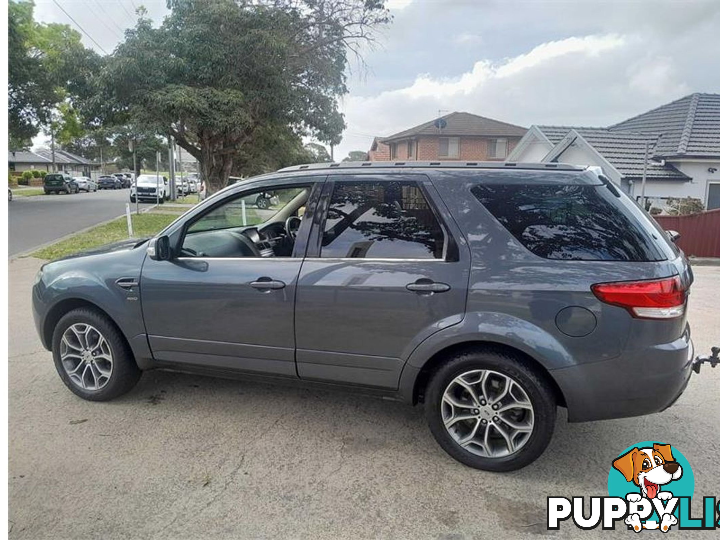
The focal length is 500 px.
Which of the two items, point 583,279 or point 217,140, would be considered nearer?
point 583,279

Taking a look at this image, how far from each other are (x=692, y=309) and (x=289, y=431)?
5.99 meters

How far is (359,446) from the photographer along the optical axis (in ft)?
10.6

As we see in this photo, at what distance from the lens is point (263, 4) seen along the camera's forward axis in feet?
55.4

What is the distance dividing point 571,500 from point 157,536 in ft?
7.11

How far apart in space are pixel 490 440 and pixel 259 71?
53.6ft

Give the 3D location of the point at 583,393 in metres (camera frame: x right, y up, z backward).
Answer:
(1.22, -0.67, -2.69)

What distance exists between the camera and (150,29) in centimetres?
1648

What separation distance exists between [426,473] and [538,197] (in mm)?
1750

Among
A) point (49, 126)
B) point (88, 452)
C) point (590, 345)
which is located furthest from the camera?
point (49, 126)

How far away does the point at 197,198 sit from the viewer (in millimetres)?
37437

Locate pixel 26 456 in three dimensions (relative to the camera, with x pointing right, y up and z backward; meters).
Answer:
(-2.07, -1.16, -3.14)

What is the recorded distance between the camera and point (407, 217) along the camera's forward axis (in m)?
3.10

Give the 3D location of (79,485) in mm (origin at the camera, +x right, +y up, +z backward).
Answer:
(-1592, -1225, -2856)

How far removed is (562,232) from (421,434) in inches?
63.6

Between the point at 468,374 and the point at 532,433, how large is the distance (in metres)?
0.48

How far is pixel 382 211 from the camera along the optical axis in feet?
10.4

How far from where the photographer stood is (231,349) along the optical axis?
344cm

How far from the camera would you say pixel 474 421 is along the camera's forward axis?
295cm

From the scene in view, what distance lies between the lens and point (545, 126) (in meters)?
19.5

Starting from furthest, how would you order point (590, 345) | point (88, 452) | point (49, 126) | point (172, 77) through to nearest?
point (49, 126) > point (172, 77) > point (88, 452) > point (590, 345)

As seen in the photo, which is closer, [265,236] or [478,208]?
[478,208]

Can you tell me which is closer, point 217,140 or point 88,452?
point 88,452
